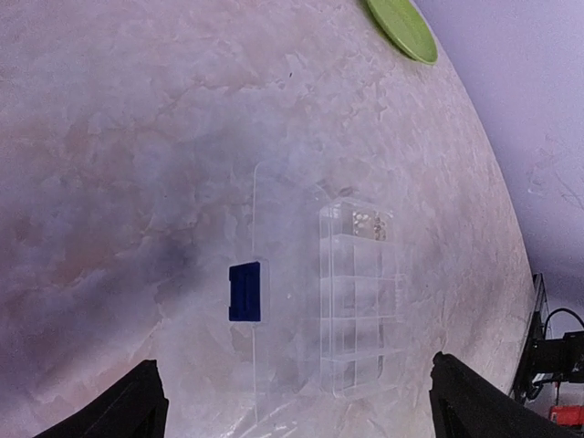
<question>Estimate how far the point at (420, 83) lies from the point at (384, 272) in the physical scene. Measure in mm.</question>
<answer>roughly 259 millimetres</answer>
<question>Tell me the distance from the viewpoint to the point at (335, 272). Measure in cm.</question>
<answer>roughly 20.9 centimetres</answer>
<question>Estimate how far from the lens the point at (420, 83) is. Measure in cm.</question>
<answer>roughly 35.9 centimetres</answer>
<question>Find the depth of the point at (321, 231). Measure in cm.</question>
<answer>roughly 20.9 centimetres</answer>
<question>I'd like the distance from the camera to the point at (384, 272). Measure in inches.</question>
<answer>roughly 9.4 inches</answer>
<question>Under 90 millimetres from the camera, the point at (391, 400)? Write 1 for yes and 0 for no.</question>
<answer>0</answer>
